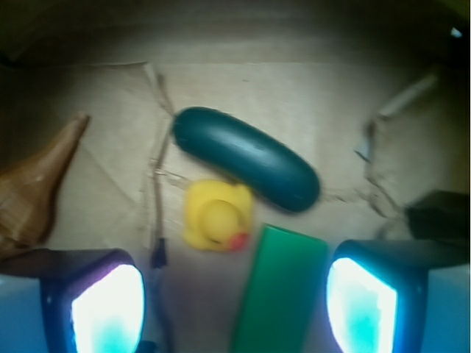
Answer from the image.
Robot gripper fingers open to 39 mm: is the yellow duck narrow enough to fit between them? Yes.
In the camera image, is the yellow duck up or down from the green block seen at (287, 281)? up
